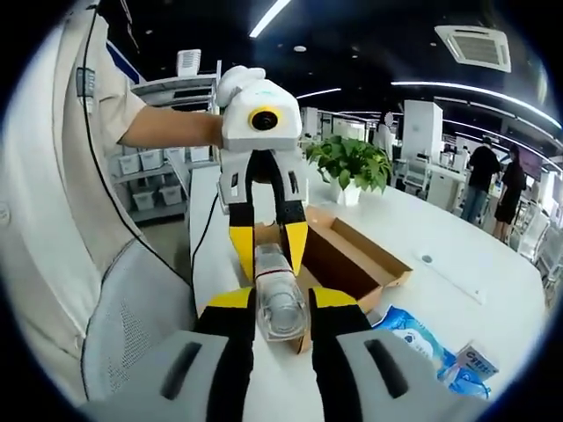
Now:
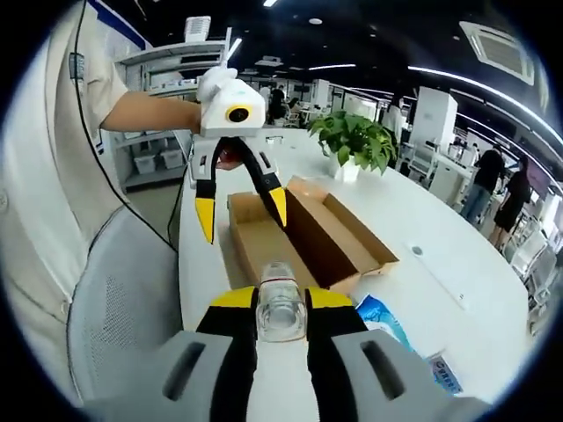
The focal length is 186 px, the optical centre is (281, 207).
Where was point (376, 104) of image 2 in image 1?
[364, 125]
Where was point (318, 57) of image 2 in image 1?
[305, 85]
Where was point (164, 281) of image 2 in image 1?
[182, 316]
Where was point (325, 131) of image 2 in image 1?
[323, 158]
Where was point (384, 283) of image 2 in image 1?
[404, 293]
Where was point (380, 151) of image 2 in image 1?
[378, 170]
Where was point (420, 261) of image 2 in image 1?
[431, 268]
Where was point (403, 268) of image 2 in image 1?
[417, 277]
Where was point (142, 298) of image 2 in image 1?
[160, 334]
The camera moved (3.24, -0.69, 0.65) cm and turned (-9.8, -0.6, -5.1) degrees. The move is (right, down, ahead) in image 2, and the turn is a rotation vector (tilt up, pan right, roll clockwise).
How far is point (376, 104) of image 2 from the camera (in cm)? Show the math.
Match in image 1: (364, 125)
Lens distortion: too large to triangulate
Depth ≈ 481.2 cm
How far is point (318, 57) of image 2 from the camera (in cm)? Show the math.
Match in image 1: (305, 85)
Lens distortion: too large to triangulate
Depth ≈ 393.8 cm
